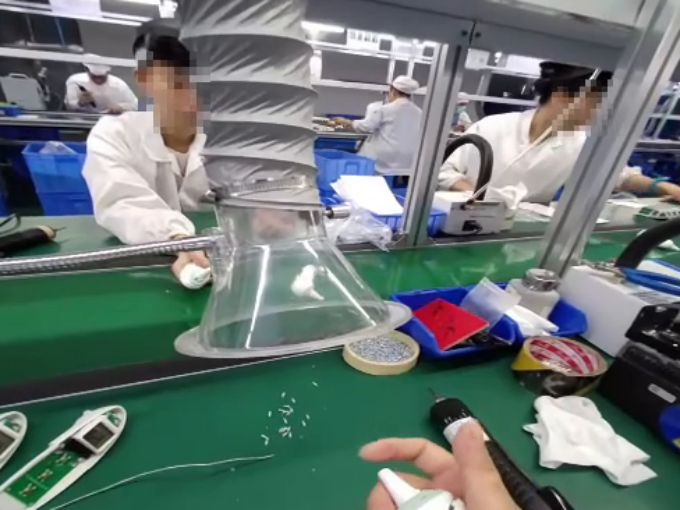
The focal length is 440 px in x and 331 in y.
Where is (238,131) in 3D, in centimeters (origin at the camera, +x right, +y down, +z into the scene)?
(-6.2, -10.0, 28.9)

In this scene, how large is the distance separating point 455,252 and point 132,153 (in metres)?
0.755

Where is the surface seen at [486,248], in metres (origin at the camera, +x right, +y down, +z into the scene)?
(0.352, -0.018, 1.042)

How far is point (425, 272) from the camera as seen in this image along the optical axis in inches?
41.91

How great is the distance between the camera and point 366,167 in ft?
11.424

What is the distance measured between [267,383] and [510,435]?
0.785 feet

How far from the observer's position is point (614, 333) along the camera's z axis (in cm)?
52.3

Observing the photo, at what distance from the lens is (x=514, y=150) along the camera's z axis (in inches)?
55.69

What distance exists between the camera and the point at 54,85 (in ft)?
12.195

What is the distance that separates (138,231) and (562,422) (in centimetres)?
74.0

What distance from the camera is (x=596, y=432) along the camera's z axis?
357mm

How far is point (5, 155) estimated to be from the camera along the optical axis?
15.511 ft

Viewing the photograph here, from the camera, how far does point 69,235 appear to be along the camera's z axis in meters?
0.931

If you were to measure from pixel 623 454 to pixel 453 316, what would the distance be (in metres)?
0.232

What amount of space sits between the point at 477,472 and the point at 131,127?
3.609 ft

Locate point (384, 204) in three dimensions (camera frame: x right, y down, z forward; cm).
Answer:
(10.4, -14.9, 101.9)

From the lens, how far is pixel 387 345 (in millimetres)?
487
